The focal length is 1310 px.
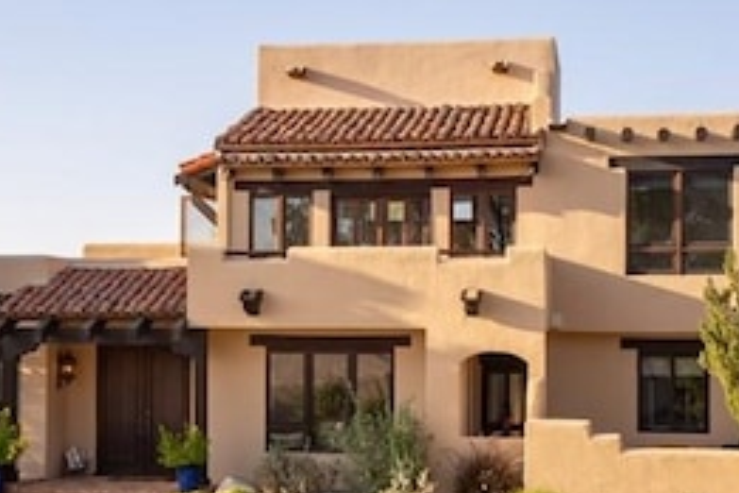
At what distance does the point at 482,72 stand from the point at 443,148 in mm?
2882

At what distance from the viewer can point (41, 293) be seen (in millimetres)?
22875

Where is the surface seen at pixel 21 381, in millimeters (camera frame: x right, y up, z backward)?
(-6185, -2381, -22764)

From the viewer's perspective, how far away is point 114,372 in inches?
949

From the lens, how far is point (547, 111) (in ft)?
75.8

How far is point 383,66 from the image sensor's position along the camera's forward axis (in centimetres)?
2450

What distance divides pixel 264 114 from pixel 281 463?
696cm

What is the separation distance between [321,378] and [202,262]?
2733 mm

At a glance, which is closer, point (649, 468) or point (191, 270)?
point (649, 468)

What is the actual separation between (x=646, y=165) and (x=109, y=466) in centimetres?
1104

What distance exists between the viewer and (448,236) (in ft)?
73.8

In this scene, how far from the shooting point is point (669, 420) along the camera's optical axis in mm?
22352

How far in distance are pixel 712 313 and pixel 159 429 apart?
10010 mm

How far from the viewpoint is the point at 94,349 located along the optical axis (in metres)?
24.1

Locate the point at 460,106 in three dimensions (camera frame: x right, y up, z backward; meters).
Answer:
(1.62, 2.52, -24.12)

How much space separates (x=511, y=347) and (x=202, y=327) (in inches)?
196

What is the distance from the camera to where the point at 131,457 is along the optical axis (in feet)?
78.5

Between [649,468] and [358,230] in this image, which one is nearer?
[649,468]

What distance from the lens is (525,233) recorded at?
22.4m

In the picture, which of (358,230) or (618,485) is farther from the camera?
(358,230)

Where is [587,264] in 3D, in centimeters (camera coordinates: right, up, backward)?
(366, -33, -2231)
